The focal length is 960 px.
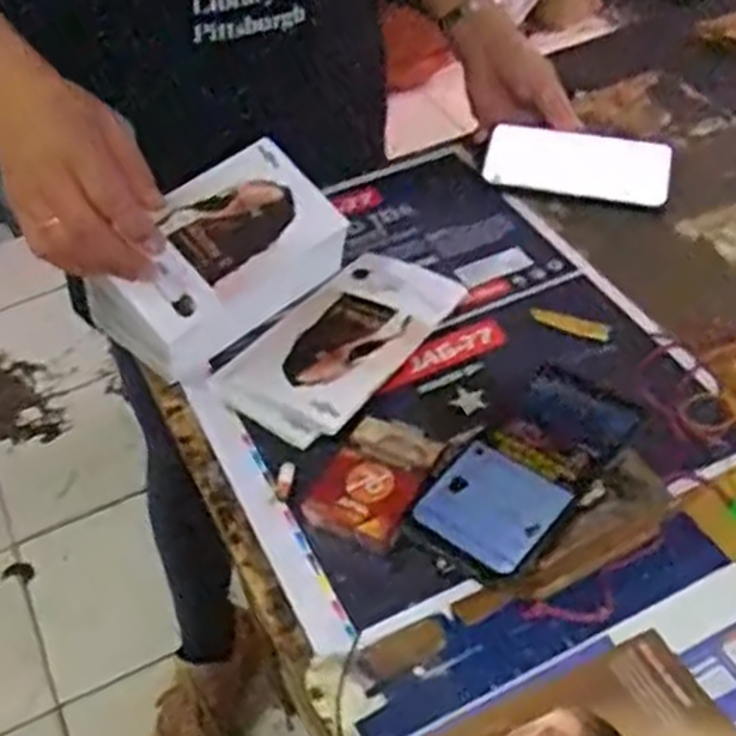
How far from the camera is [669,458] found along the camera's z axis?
2.076 ft

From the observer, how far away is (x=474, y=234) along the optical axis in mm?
813

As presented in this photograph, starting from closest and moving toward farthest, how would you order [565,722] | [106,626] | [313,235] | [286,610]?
[565,722]
[286,610]
[313,235]
[106,626]

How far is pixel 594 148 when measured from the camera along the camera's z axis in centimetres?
84.7

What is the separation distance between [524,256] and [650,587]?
312 mm

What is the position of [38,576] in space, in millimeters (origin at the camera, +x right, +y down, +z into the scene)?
(-522, 330, 1516)

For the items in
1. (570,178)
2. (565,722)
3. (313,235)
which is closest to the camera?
(565,722)

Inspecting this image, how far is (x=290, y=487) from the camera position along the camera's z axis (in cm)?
63.8

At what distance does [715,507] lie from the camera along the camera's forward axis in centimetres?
60.8

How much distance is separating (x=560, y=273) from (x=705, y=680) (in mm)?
349

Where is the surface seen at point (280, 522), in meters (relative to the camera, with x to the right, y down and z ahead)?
(-0.057, 0.101, 0.627)

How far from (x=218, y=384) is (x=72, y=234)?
0.163 meters

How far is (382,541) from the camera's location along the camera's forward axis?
23.53 inches

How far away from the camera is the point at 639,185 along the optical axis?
82.5 centimetres

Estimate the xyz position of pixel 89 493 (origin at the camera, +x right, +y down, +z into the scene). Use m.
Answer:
(-0.467, 0.210, 1.602)

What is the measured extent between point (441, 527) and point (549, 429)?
9.5 cm

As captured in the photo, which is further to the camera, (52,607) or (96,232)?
(52,607)

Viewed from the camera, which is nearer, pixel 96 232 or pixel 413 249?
pixel 96 232

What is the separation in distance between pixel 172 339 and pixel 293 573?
0.196 m

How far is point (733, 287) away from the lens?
757 millimetres

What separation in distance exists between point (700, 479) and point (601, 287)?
20.0 centimetres

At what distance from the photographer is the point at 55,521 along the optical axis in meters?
1.575
